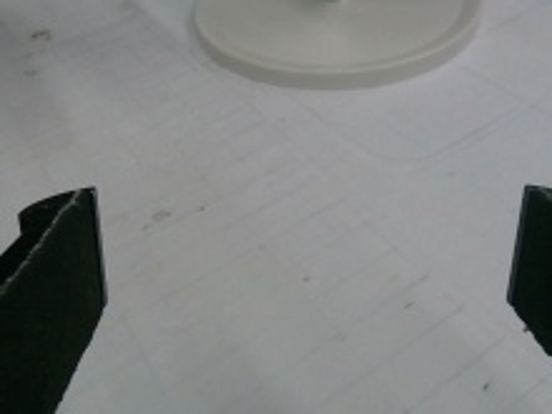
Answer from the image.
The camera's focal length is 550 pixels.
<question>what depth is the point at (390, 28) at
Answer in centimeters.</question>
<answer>Its depth is about 36.6 cm.</answer>
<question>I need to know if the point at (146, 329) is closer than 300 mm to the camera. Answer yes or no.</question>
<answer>Yes</answer>
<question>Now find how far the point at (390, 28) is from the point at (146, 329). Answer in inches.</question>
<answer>Roughly 10.0 in.</answer>
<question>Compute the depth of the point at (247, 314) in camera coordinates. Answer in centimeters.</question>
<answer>About 23.2 cm.</answer>
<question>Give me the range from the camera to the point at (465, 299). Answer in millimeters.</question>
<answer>230 mm from the camera.</answer>
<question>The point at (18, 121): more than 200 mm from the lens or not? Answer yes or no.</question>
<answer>Yes</answer>
